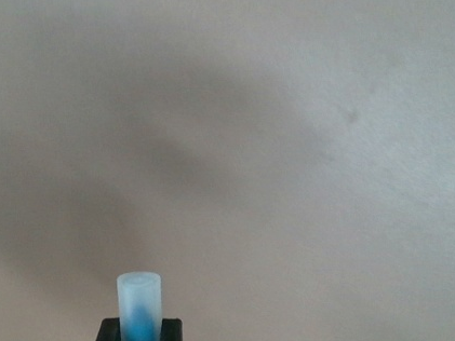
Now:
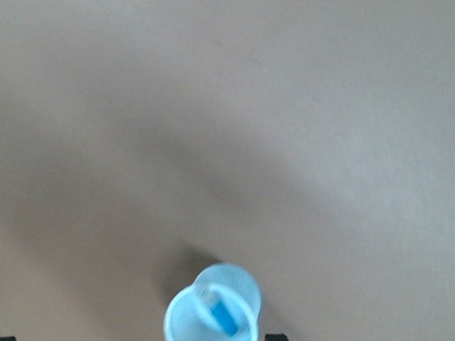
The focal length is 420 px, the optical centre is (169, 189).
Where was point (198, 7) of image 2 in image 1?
[230, 84]
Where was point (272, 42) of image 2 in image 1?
[350, 129]
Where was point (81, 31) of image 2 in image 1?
[61, 130]
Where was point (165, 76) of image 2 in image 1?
[195, 184]
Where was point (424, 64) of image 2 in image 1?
out of view
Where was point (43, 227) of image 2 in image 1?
out of view
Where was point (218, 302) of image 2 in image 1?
out of view
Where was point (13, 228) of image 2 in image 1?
out of view
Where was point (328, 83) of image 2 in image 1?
[438, 182]
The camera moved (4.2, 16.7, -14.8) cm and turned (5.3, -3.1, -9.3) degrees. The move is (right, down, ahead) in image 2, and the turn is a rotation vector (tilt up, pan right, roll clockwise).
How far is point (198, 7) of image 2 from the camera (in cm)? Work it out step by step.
Match in image 1: (230, 84)
Lens distortion: small
Corrected for the turn = (230, 84) rotated by (-5.3, 3.1, 9.3) degrees = (265, 136)
Shift in y = 136 - 7 = 129 px
Pixels from centre = 136 - 189 = -53 px
Depth = (focal length × move down - pixels from centre × move ahead) / shift = (420 × 16.7 - (-53) × (-14.8)) / 129 = (7014 - 784.4) / 129 = 6229.6 / 129 = 48.3 cm
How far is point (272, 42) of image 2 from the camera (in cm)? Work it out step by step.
Match in image 1: (350, 129)
Lens distortion: small
Corrected for the turn = (350, 129) rotated by (-5.3, 3.1, 9.3) degrees = (381, 199)
Shift in y = 199 - 42 = 157 px
Pixels from centre = 199 - 189 = 10 px
Depth = (focal length × move down - pixels from centre × move ahead) / shift = (420 × 16.7 - 10 × (-14.8)) / 157 = (7014 - (-148)) / 157 = 7162 / 157 = 45.6 cm
